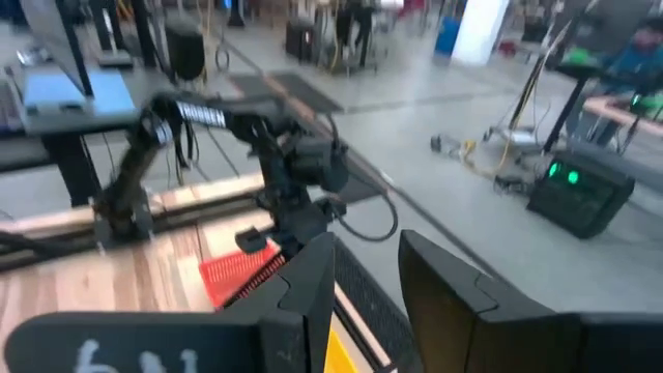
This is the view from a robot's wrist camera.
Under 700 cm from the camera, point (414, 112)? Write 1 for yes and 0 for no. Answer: 1
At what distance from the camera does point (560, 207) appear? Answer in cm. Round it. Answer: 262 cm
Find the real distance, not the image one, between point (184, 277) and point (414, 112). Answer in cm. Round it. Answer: 412 cm
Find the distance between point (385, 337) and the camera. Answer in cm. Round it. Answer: 101 cm
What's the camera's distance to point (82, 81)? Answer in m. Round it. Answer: 0.84 m
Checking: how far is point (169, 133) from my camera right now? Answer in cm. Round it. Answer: 60 cm
